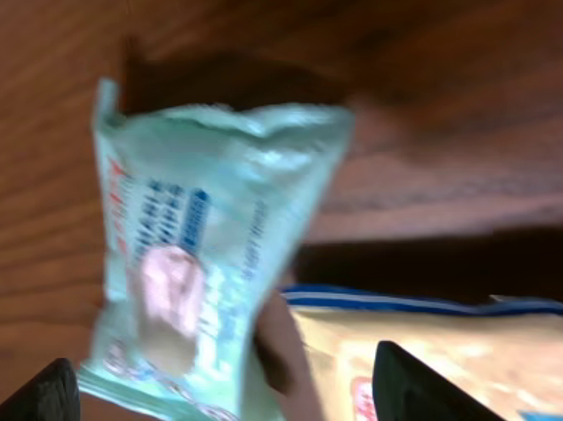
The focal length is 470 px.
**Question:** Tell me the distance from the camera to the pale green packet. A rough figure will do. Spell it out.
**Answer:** Twelve centimetres

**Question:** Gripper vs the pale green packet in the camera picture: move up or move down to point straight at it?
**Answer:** Up

